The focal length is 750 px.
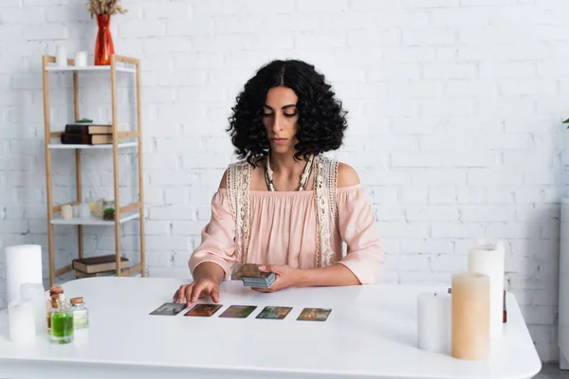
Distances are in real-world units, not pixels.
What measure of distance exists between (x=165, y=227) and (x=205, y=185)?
298 millimetres

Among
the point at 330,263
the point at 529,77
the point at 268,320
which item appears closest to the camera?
the point at 268,320

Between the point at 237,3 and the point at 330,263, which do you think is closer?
the point at 330,263

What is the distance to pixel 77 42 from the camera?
3.67 metres

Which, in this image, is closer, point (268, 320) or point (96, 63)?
point (268, 320)

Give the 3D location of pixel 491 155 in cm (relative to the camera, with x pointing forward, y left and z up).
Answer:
(339, -93, 15)

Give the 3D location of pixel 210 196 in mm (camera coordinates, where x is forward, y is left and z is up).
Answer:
(3629, 359, -34)

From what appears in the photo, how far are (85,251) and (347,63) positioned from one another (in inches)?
63.7

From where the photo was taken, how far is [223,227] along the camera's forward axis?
94.8 inches

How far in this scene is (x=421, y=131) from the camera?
11.3ft

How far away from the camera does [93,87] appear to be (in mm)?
3699

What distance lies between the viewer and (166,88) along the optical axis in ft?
11.9

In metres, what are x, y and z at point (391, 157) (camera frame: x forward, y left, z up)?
(3.47, -0.49, 0.15)

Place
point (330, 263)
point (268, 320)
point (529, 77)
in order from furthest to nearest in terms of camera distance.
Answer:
point (529, 77), point (330, 263), point (268, 320)

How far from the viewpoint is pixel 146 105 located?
3.64 metres

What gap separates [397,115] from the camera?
3.44 m

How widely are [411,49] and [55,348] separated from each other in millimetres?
2305

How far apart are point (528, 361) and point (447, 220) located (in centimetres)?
202

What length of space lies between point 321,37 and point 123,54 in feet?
3.17

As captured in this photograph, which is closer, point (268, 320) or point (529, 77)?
point (268, 320)

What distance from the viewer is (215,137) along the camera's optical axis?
3596 mm

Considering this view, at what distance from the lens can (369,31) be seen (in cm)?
343

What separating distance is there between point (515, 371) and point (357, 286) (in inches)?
30.6
